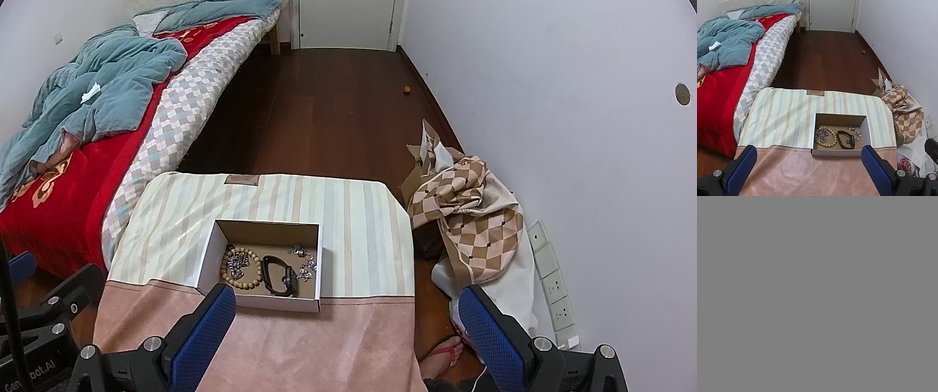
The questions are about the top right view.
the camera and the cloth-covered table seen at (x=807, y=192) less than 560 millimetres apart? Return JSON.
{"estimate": true}

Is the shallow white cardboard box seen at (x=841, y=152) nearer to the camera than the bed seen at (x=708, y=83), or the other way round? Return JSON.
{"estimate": "shallow white cardboard box"}

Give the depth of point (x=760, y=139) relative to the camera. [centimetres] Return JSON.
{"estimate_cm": 39.9}

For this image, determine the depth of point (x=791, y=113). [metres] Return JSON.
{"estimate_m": 0.473}

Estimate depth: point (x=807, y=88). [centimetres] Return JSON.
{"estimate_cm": 119.3}

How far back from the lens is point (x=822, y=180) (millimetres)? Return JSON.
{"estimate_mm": 327}

